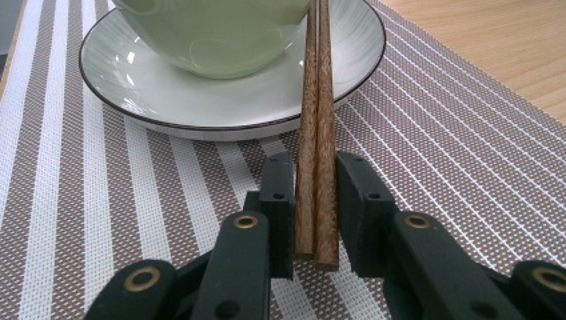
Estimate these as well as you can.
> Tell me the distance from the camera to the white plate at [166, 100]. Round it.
The camera is 17 centimetres from the white plate at [166, 100].
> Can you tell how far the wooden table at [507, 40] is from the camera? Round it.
Around 22 centimetres.
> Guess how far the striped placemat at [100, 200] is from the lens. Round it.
Looks like 14 centimetres.
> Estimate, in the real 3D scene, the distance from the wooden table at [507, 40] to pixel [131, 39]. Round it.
My estimate is 28 centimetres.
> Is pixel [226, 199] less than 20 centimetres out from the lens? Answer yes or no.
Yes.
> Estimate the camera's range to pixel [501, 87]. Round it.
Around 19 centimetres.
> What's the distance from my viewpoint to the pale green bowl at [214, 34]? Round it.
The pale green bowl at [214, 34] sits about 14 centimetres away.
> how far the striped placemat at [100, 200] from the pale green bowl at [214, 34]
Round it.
10 centimetres
